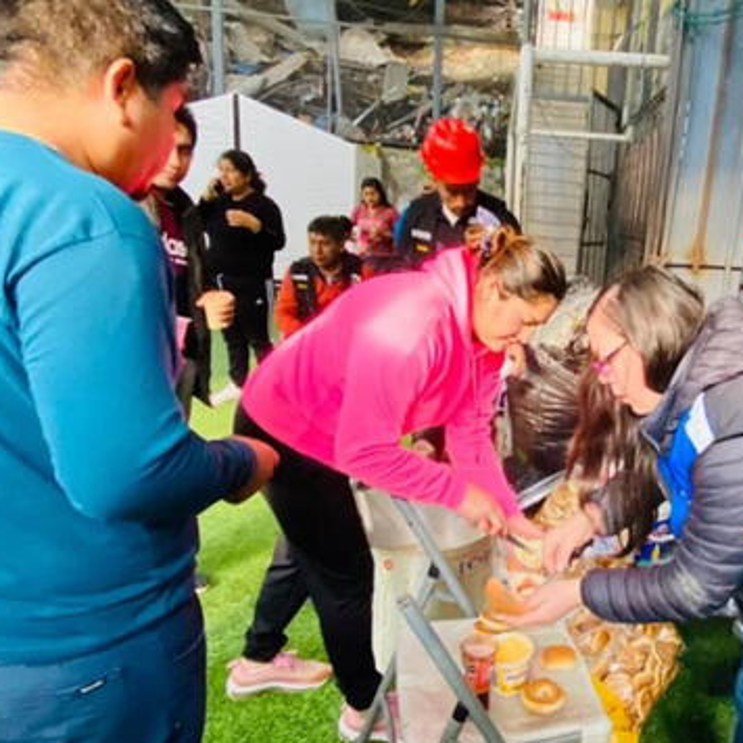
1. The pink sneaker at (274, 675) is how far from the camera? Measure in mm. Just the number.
2131
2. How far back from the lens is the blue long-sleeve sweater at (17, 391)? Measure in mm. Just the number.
963
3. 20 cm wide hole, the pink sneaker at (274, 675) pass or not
Yep
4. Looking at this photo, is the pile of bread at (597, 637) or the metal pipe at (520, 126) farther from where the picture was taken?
metal pipe
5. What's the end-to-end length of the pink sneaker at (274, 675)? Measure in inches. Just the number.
10.5
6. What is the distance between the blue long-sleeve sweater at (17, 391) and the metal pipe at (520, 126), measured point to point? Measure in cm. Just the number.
296.0
